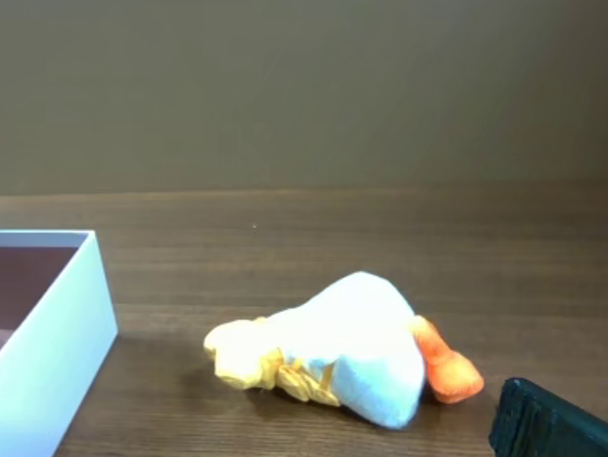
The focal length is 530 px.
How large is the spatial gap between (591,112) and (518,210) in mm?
139

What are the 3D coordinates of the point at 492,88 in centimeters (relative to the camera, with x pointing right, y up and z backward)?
(20.0, 15.1, -57.7)

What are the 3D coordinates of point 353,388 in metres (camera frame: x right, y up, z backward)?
(0.027, -0.089, -0.302)

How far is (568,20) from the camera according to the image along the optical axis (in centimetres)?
54.2

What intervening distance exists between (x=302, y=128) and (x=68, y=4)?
28.5 cm

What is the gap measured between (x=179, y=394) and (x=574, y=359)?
26.6 cm

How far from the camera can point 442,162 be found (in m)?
0.620

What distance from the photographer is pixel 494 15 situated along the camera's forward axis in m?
0.538

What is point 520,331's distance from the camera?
1.316 ft

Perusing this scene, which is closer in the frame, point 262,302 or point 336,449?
point 336,449

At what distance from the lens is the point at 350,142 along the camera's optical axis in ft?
1.986

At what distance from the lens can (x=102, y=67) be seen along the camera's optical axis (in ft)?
1.817

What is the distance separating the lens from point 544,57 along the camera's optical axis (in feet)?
1.840

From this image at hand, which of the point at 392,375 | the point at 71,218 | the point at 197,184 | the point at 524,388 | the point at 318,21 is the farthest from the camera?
the point at 197,184

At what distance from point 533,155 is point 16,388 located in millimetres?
567

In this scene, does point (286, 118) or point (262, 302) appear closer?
point (262, 302)

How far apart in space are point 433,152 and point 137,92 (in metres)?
0.343

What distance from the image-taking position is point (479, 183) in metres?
0.634

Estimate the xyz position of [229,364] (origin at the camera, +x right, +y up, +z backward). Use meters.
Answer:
(-0.045, -0.081, -0.315)

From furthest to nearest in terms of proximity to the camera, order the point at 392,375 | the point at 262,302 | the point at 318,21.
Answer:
the point at 318,21
the point at 262,302
the point at 392,375

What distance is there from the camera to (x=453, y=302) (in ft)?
1.419

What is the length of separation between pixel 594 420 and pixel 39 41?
610 millimetres

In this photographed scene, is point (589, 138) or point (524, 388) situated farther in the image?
point (589, 138)
